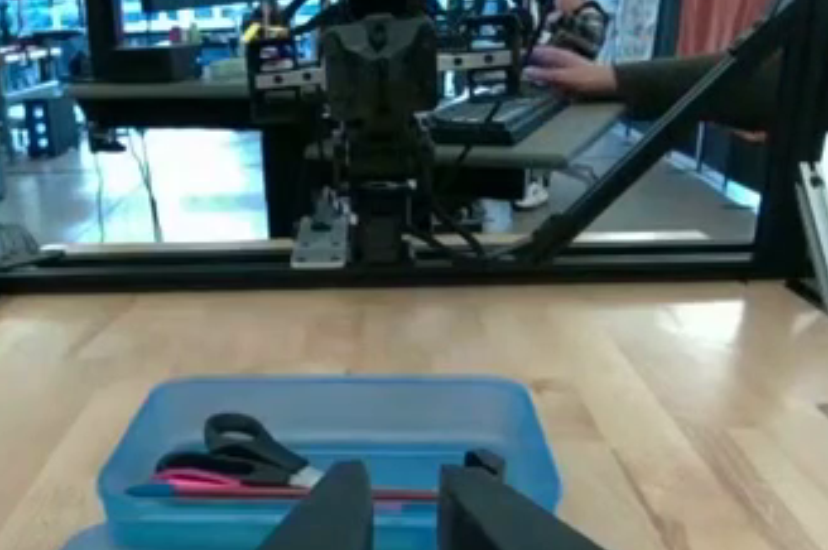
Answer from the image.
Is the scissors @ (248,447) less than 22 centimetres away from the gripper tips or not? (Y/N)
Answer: N
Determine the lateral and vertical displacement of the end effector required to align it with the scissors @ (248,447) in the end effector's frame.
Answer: 5.0 centimetres to the left; 15.9 centimetres down
